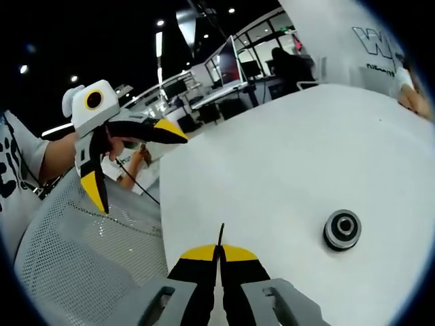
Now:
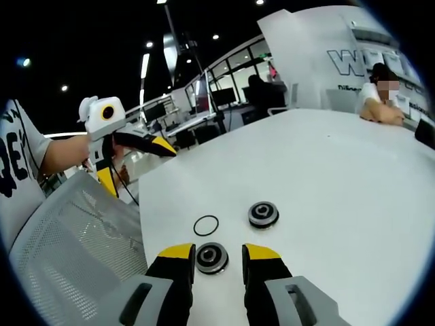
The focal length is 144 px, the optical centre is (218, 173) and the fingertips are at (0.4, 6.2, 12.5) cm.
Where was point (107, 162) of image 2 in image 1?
[94, 164]
